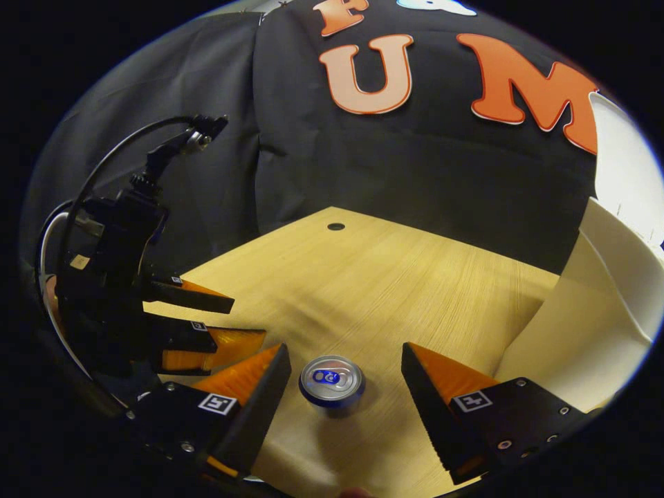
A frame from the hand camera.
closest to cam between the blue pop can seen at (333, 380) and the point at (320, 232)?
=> That would be the blue pop can seen at (333, 380).
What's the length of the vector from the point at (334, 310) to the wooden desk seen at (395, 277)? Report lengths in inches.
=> Somewhere around 5.5 inches.
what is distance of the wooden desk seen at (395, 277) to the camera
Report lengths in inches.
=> I'd estimate 15.5 inches.
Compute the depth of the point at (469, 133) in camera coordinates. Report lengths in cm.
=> Roughly 32.8 centimetres from the viewpoint.
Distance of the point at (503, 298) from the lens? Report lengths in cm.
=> Roughly 30.8 centimetres.
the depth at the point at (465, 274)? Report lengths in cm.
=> The point at (465, 274) sits about 38.2 centimetres away.
